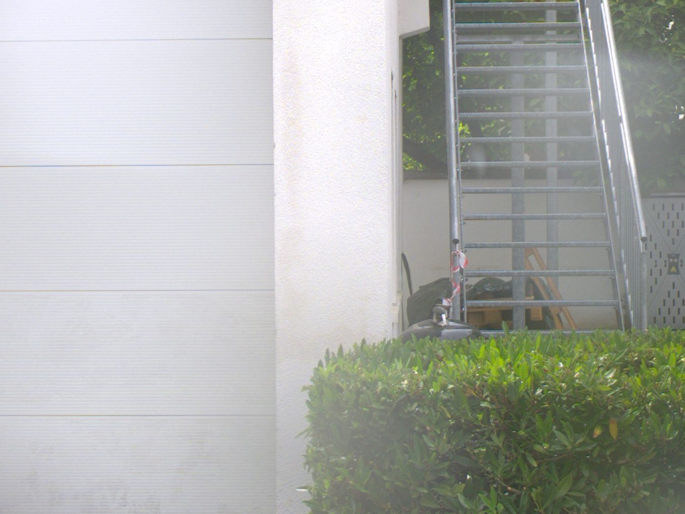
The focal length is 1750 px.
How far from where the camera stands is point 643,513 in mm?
5697

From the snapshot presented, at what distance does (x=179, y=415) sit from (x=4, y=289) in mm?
1058

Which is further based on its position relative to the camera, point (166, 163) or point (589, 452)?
point (166, 163)

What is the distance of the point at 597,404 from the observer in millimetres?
5742

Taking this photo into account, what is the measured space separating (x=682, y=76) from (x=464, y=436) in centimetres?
1310

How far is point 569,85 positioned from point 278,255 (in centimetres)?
839

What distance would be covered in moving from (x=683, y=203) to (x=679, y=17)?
1.94 m

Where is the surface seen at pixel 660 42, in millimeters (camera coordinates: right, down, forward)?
(3303, -2221, 18161)

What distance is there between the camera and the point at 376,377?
624 cm

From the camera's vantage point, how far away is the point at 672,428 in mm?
5812

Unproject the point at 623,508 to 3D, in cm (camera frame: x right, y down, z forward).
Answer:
(92, 81, 570)

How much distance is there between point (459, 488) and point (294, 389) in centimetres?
211

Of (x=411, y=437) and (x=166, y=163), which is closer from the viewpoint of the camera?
(x=411, y=437)

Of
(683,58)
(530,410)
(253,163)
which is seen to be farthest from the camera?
(683,58)

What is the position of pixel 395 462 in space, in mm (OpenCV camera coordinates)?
(179, 684, 5864)

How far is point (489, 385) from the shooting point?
5933mm

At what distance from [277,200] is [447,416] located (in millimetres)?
2915

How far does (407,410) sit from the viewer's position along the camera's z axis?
5799 mm

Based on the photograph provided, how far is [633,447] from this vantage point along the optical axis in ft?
18.8

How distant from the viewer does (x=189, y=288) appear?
8512 mm

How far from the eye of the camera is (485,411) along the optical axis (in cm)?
580

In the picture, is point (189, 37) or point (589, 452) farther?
point (189, 37)

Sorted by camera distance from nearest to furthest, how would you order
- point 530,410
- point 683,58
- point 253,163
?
point 530,410 < point 253,163 < point 683,58
